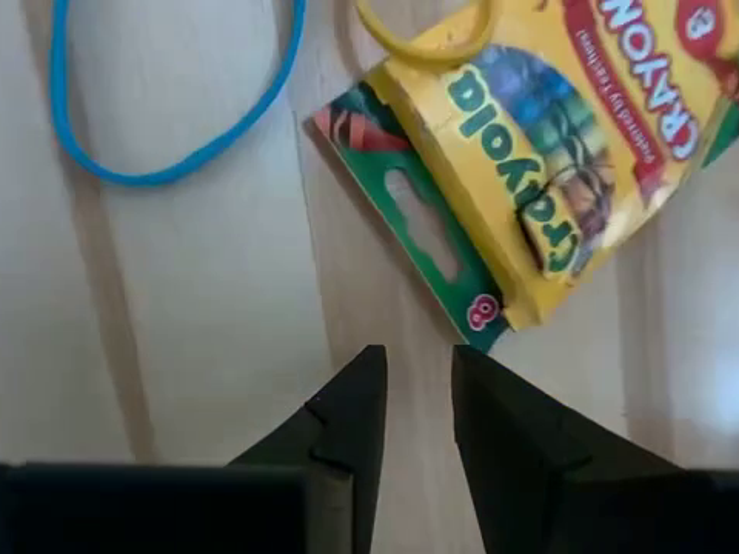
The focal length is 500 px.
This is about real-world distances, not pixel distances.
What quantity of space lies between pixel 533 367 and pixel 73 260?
0.110 meters

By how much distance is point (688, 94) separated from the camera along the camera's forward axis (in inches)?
4.82

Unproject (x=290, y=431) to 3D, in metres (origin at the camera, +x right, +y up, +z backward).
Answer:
(-0.010, -0.020, -0.066)

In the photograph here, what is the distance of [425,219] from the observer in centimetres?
10.7

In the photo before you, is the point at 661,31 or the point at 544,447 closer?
the point at 544,447

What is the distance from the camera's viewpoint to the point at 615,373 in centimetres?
14.6

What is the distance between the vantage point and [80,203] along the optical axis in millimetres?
89

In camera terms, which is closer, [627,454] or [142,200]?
[627,454]

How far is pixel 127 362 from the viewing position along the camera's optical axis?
0.095 meters

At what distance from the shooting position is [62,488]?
35 mm

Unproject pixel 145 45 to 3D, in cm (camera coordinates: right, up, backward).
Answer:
(-4.1, 4.2, -9.1)

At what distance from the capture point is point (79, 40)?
0.087 metres

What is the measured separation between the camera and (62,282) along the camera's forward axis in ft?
0.294

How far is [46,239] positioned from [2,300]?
13 mm

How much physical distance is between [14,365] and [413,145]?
85 millimetres

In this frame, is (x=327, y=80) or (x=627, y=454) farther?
(x=327, y=80)

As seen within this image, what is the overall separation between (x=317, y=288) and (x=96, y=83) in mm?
56
